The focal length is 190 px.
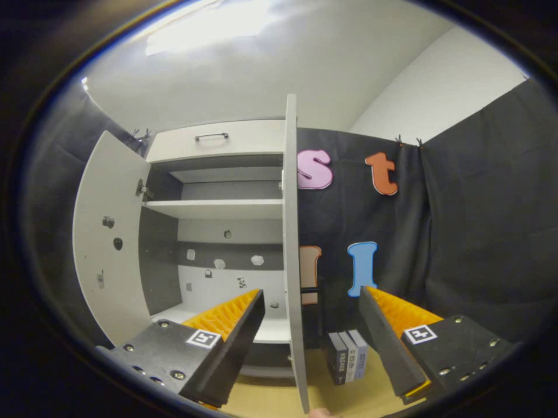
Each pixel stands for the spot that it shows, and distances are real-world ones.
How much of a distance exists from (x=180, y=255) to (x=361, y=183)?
3.067 feet

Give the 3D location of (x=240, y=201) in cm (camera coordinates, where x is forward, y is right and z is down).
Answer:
(50.1, -10.4, -2.2)

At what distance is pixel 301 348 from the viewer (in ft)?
0.587

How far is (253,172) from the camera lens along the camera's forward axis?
2.201ft

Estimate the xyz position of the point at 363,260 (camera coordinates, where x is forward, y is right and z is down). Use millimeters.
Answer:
(766, 384, 272)

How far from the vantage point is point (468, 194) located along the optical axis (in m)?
0.523

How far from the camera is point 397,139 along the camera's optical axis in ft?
3.139

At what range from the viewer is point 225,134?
53.3cm

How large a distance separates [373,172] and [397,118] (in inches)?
35.55

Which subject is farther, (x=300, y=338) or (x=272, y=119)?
(x=272, y=119)

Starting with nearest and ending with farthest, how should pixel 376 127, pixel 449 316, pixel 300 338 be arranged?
pixel 300 338, pixel 449 316, pixel 376 127

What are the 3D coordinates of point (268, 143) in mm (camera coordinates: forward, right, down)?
(527, -37, -221)

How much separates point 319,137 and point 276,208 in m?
0.626

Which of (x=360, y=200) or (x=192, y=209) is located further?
(x=360, y=200)

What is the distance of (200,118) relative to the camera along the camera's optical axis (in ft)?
6.508

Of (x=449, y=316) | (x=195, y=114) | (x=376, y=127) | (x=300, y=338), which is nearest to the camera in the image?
(x=300, y=338)

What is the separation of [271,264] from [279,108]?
6.477ft

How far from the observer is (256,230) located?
2.486 ft

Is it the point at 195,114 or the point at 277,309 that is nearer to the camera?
the point at 277,309

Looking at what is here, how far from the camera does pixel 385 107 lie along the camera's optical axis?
4.477 feet

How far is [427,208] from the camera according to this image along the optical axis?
783 mm

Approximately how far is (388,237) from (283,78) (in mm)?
1824

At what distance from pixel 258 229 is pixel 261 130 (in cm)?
43.2
